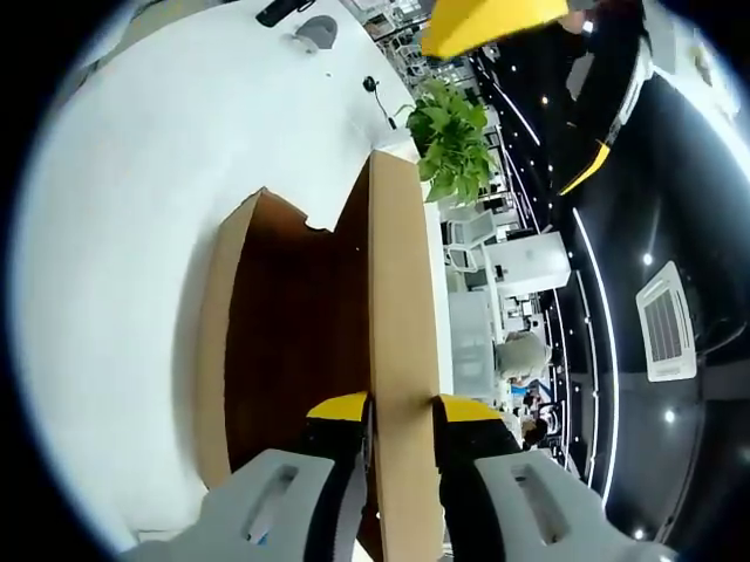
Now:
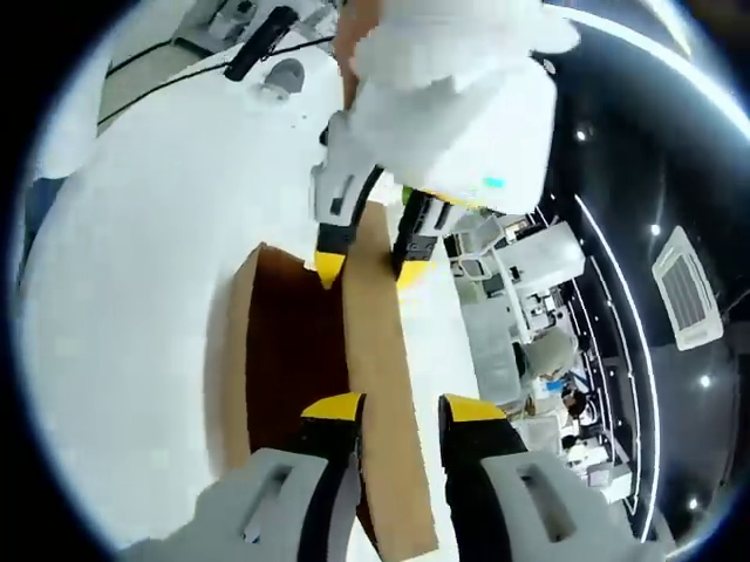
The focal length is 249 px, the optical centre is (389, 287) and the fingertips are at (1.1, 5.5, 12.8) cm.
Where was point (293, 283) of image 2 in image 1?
[290, 242]
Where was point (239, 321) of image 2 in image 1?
[223, 278]
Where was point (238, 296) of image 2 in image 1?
[226, 247]
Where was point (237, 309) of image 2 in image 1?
[223, 262]
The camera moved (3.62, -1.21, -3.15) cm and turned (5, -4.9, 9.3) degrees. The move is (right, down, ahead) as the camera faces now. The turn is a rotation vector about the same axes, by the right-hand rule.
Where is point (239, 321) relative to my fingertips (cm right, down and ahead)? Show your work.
Same point in image 1: (223, 278)
Lens distortion: too large to triangulate
Depth by eye ≈ 22.7 cm
Right of the camera ≈ -15.8 cm
Down from the camera ≈ 3.6 cm
From the fingertips = (right, down, depth) - fingertips = (-15.8, 3.6, 22.7) - (1.1, 5.5, 12.8) = (-16.9, -1.9, 9.9) cm
Between the fingers? no
